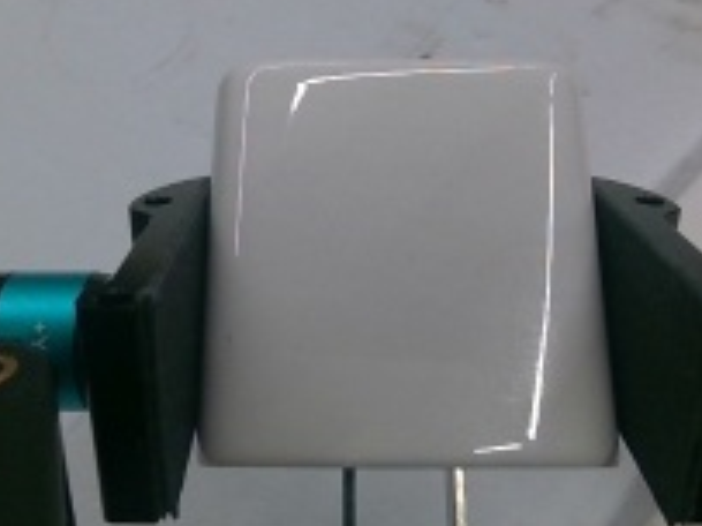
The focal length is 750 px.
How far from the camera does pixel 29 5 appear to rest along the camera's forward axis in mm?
249

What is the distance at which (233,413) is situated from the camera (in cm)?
7.7

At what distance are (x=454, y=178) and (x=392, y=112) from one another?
10mm

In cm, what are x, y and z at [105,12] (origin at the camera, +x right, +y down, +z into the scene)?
(-8.2, -8.4, 24.5)

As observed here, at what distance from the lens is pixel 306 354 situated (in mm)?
78

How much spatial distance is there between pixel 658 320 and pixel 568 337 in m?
0.010

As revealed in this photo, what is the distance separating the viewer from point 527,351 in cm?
7.8

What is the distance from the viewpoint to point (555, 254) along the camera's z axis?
8.0 cm

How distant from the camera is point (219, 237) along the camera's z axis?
8.1 centimetres

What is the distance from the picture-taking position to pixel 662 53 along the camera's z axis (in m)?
0.226

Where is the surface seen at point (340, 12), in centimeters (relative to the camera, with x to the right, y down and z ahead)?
(-0.3, -8.1, 23.9)

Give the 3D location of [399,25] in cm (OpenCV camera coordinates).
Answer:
(1.5, -7.5, 23.6)

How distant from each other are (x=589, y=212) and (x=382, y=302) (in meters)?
0.025

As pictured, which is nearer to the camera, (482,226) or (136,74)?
(482,226)

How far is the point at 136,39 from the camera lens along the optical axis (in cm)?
24.0

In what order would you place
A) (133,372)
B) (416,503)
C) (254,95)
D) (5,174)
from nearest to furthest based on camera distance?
(133,372), (254,95), (416,503), (5,174)

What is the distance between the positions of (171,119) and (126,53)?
3.1cm

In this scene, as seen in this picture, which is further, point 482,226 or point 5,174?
point 5,174

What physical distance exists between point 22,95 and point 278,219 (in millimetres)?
187

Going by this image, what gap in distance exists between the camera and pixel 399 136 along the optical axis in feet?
0.273

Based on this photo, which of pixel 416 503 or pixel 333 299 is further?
pixel 416 503

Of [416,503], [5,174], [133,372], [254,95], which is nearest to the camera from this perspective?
[133,372]
